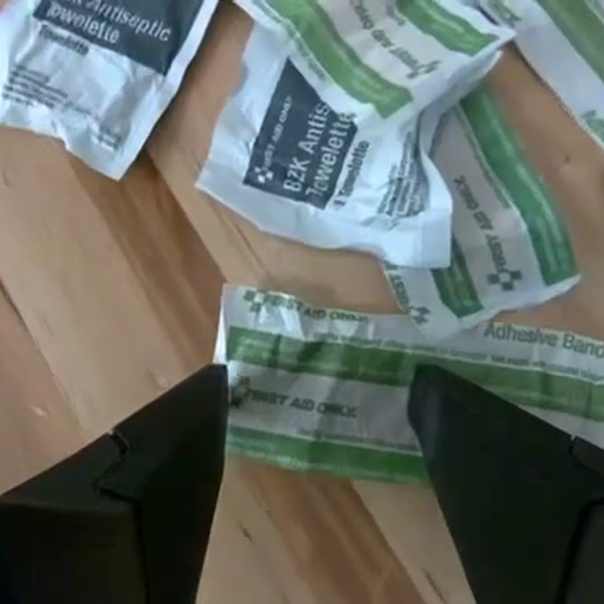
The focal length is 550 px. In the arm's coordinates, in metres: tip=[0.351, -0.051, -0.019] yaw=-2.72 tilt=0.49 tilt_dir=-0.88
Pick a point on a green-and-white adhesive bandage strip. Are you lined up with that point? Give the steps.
Green-and-white adhesive bandage strip: at (529, 380)
Spot straight below the gripper: (330, 401)
Error right in the image ≈ 0.038 m
Error up in the image ≈ 0.004 m
Image right, in the arm's axes = (cos(yaw), sin(yaw)) = (cos(-2.72), sin(-2.72)) = (-0.912, -0.409)
Image up, in the arm's axes = (-sin(yaw), cos(yaw)) = (0.409, -0.912)
Move = error right × image right + error up × image up = 0.038 × (-0.912, -0.409) + 0.004 × (0.409, -0.912) = (-0.033, -0.019) m
Target = tip + move = (0.351, -0.051) + (-0.033, -0.019) = (0.318, -0.070) m
Length of the move = √((-0.033)² + (-0.019)²) = 0.038 m
Lined up (within 0.02 m)? 0.038 ≥ 0.02, so no
